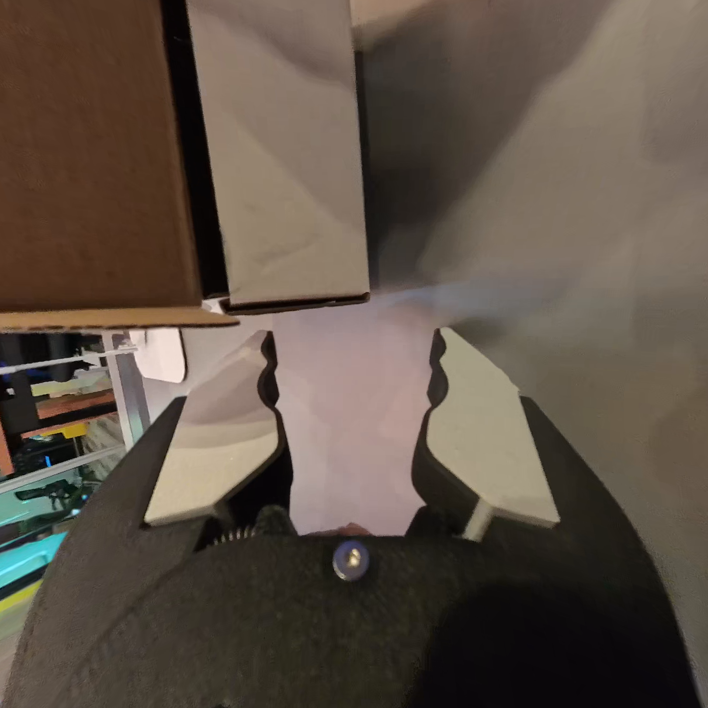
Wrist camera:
From where the picture was taken, the spot at x=70, y=419 is about 155.9 centimeters away.
The spot at x=84, y=499 has a depth from the camera of 492.8 centimeters.
In the real scene, the spot at x=692, y=389 and the spot at x=70, y=419 are separated by 219.1 centimeters, point to point.
Measured in 3D, the distance from the spot at x=477, y=226 to the spot at x=448, y=314 is 3.9 centimeters.
